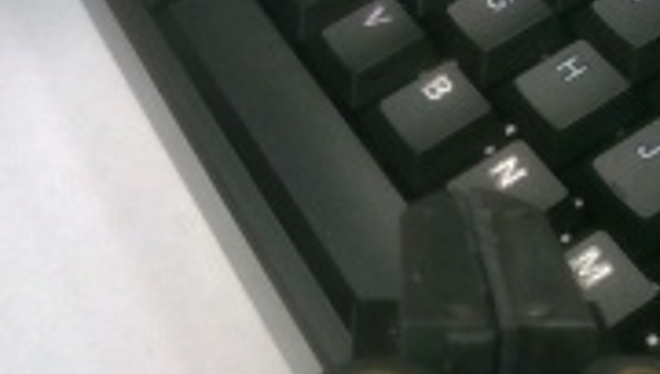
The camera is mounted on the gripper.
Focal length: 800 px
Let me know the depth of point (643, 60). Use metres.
about 0.12 metres

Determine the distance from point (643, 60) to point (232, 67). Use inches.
about 3 inches

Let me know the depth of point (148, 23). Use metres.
about 0.15 metres

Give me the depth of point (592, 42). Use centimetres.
about 13 centimetres

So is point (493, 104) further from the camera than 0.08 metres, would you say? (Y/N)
Y

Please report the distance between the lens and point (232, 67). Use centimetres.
about 14 centimetres

